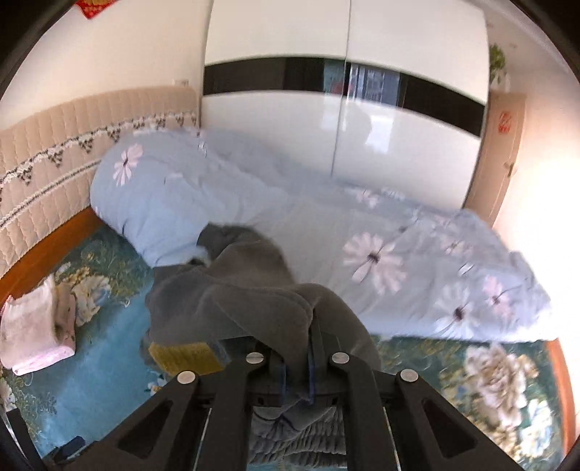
Q1. Guess how far point [227, 204] is from the lens. Give it in cm.
A1. 69.9 cm

Q2. How far away does point [365, 88] sit from the point where this was shot (cm)?
A2. 115.3 cm

Q3. Is point [353, 241] or point [415, 189] the nearer one?
A3. Point [353, 241]

Q4. what is distance between point [397, 346] and point [227, 204]
Give it in cm.
A4. 64.3 cm

Q5. Could you figure out which of point [371, 77] and point [397, 346] is farther away?
A5. Point [371, 77]

Q6. Could you work out the distance between point [434, 240] and point [353, 241] (cm)?
A6. 33.5 cm

